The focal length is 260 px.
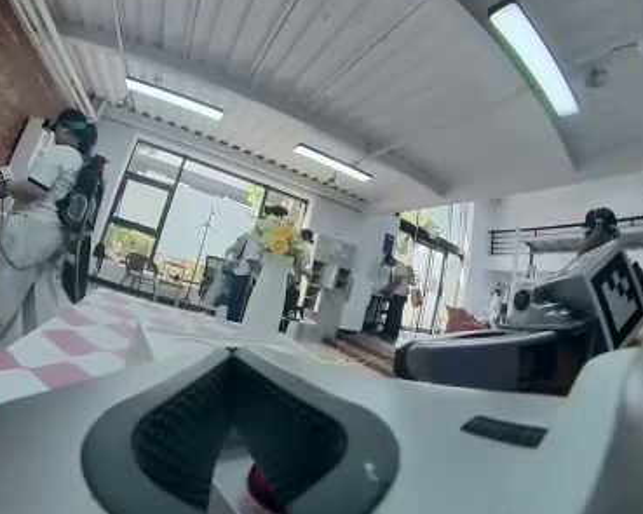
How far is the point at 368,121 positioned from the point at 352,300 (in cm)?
357.9

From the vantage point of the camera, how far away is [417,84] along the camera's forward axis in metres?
2.310

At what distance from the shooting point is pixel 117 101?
3016mm

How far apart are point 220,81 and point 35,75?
2.424 meters

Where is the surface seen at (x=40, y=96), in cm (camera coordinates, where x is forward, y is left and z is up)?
(170.1, 348.5, 199.8)

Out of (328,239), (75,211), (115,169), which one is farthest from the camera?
(328,239)

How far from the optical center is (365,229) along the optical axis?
5628mm

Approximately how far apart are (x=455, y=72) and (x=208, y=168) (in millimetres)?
3941

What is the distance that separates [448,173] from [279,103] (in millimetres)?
2805

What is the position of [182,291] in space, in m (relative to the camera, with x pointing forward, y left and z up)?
(4.040, 2.295, -0.661)

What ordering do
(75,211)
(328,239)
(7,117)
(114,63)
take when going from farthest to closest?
(328,239) → (114,63) → (7,117) → (75,211)

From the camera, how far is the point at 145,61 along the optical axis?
190.2cm

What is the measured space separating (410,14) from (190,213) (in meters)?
4.156

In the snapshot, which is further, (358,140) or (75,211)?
(358,140)

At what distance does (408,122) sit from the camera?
2.966 meters

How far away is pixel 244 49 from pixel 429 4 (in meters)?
1.715

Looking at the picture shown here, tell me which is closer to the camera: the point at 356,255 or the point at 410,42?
the point at 410,42

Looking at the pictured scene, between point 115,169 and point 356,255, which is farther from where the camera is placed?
point 356,255

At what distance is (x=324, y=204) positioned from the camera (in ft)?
16.945

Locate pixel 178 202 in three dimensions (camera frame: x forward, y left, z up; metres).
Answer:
(4.037, 2.455, 0.907)

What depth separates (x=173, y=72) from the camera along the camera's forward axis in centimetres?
208.7

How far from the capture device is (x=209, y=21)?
1.653 meters

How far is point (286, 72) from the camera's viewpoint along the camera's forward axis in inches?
92.47
